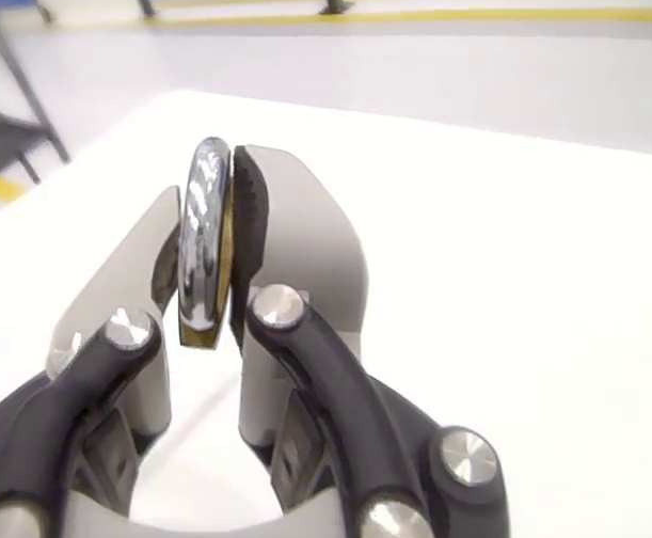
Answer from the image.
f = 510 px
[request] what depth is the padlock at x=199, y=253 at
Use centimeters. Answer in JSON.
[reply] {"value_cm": 10.4}
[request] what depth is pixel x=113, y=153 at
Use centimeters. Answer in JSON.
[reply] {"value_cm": 61.7}
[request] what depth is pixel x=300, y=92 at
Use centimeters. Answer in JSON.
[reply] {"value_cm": 193.3}
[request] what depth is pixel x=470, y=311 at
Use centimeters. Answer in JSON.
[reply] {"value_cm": 37.1}
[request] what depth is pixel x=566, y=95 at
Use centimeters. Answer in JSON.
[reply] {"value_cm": 155.8}
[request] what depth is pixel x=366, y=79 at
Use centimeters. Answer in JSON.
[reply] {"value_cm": 188.3}
